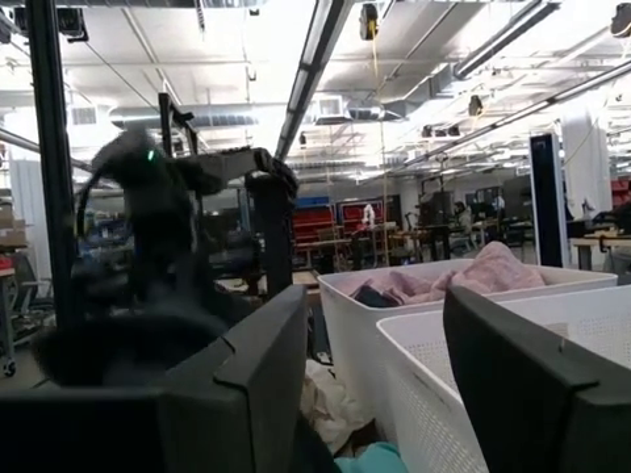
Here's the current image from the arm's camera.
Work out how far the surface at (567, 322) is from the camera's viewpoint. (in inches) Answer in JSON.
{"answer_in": 14.5}

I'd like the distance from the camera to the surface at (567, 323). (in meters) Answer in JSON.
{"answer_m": 0.369}

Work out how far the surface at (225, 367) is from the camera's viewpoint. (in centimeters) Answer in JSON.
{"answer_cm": 6.4}

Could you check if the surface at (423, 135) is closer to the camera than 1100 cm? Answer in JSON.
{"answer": true}

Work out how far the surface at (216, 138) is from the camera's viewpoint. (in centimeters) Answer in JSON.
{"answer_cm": 524.4}

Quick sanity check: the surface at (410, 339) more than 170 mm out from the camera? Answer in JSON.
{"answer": true}

